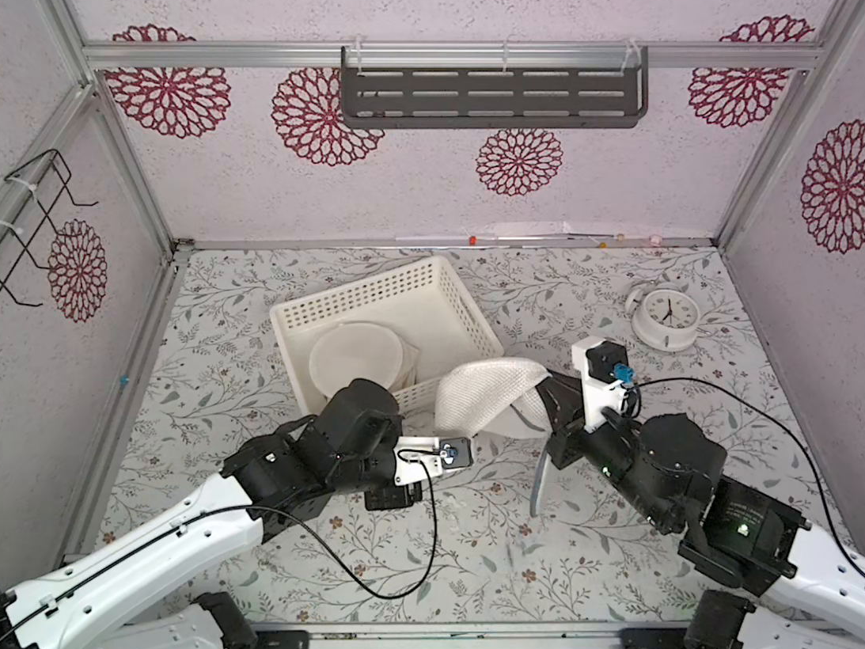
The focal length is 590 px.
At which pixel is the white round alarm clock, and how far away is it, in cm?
(665, 319), 105.6 cm
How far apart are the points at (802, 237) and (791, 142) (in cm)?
17.3
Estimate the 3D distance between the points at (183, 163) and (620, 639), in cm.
106.6
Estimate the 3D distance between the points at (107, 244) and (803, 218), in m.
1.242
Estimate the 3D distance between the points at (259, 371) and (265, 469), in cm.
53.2
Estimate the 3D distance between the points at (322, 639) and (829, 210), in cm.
102.3
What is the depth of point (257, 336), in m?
1.089
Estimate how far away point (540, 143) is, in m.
1.128
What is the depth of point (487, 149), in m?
1.129
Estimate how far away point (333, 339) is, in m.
1.023
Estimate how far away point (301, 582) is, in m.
0.822
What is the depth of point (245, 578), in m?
0.823
